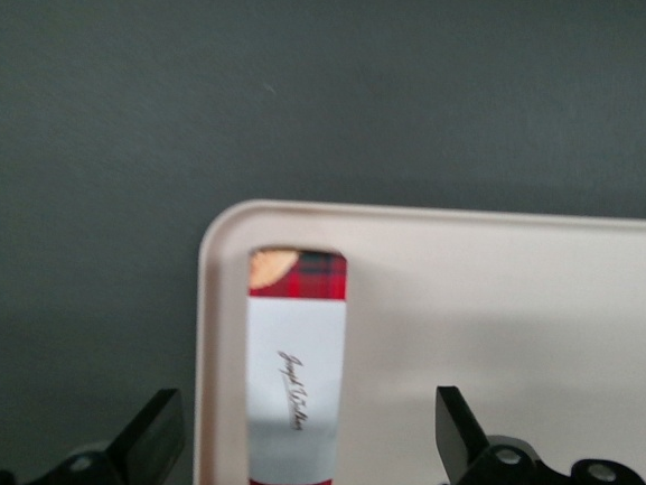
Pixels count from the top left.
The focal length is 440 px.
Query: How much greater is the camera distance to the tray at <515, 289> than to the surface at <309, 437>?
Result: Approximately 6.6 cm.
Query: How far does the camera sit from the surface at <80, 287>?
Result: Approximately 24.2 cm.
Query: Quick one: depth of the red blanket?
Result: Not visible.
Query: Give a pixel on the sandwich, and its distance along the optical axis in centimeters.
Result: Can't see any sandwich.
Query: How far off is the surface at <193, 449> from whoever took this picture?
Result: Approximately 24.9 cm.
